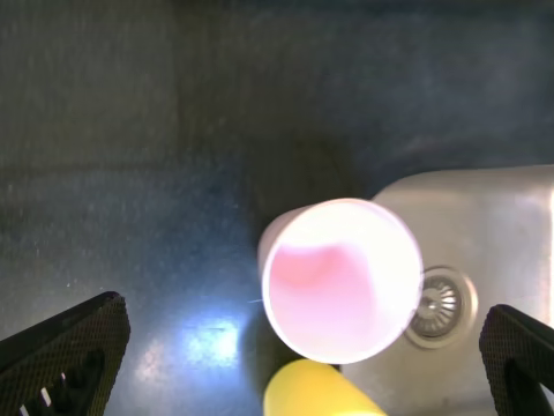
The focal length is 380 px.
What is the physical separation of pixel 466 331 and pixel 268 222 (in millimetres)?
183

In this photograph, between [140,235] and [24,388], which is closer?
[24,388]

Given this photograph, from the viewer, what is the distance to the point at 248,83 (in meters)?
0.24

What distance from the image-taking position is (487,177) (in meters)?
0.29

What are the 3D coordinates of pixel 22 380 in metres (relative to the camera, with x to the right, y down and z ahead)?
(-0.048, 0.032, 0.071)

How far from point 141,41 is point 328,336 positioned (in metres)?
0.20

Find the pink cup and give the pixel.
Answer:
[339,277]

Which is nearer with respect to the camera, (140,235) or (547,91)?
(140,235)

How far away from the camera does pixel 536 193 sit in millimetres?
303

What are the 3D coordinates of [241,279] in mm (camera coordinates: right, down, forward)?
(-23, 46, 244)

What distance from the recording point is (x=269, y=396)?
0.24 metres

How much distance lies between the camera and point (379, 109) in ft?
0.86

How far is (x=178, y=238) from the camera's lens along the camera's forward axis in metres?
0.23

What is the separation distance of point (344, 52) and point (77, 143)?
17.8 cm

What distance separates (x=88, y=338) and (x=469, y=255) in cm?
27.9

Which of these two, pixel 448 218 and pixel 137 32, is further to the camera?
pixel 448 218

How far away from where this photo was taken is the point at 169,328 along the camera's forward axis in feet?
0.77

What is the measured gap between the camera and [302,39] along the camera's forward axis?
245 millimetres
